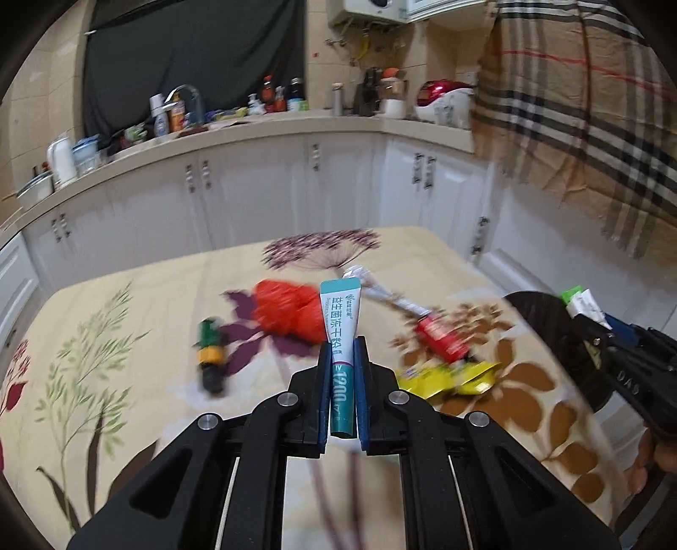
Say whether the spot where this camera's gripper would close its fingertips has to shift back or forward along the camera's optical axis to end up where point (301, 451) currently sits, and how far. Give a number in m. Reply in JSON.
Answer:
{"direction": "back", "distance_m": 0.068}

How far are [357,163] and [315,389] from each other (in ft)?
3.65

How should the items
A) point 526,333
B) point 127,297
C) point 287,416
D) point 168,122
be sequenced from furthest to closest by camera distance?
1. point 168,122
2. point 127,297
3. point 526,333
4. point 287,416

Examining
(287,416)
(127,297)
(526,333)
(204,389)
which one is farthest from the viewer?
(127,297)

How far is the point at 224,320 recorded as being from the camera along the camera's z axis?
249 mm

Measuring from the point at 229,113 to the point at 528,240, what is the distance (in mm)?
1520

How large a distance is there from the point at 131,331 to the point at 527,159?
0.73m

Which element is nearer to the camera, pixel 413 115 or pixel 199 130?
pixel 199 130

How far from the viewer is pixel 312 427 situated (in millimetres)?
67

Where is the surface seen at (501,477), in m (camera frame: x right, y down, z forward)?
(0.038, 0.046, 0.040)

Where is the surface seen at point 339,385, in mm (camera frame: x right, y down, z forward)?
(-1, 41, 99)

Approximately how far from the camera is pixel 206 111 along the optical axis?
3.587 feet

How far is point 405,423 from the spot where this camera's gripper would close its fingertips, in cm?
6.7

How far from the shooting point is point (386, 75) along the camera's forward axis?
1.11 meters

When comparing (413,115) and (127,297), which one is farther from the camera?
(413,115)

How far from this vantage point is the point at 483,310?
25.7 centimetres

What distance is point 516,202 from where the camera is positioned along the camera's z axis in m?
0.52

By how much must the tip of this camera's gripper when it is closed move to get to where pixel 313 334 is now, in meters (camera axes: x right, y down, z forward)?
(-0.023, 0.006, 0.076)

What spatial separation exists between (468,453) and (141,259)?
49.97 inches

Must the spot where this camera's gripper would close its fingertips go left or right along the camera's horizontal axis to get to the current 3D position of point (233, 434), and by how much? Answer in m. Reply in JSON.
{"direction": "left", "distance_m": 0.032}

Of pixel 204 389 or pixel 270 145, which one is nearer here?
pixel 204 389

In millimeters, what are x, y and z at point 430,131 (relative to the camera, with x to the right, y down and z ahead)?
(286, -493, 698)

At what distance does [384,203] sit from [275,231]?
518mm

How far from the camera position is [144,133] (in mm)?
983

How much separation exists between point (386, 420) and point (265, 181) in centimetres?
104.5

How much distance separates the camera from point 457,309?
0.26 metres

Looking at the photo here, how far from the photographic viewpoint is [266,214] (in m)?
1.04
